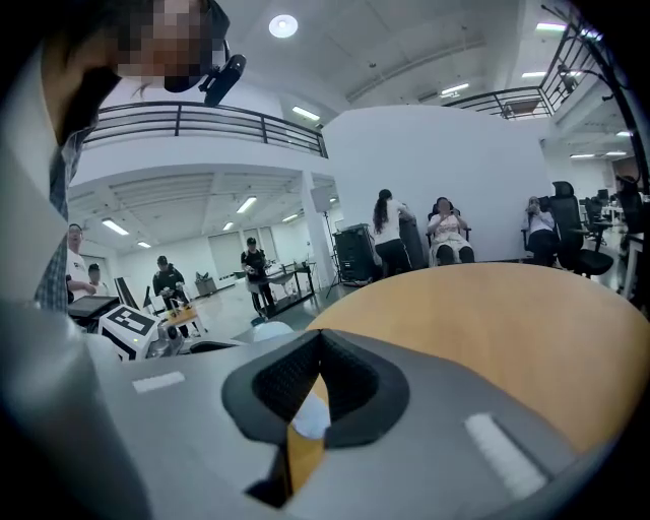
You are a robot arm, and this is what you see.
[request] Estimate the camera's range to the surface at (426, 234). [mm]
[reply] I'd estimate 1866 mm.
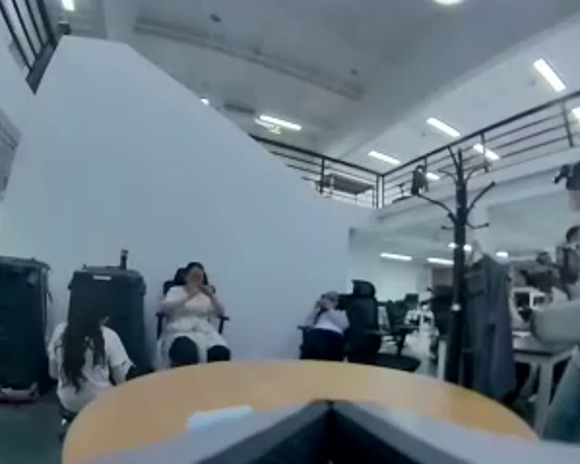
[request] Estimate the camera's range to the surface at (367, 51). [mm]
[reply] I'd estimate 4363 mm.
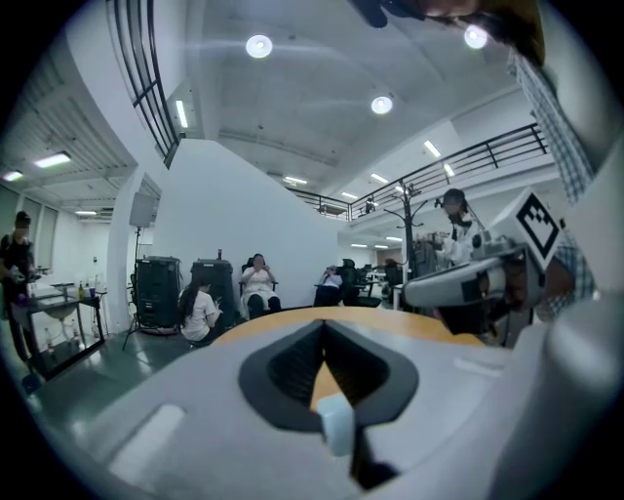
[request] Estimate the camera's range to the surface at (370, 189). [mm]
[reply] I'd estimate 5823 mm.
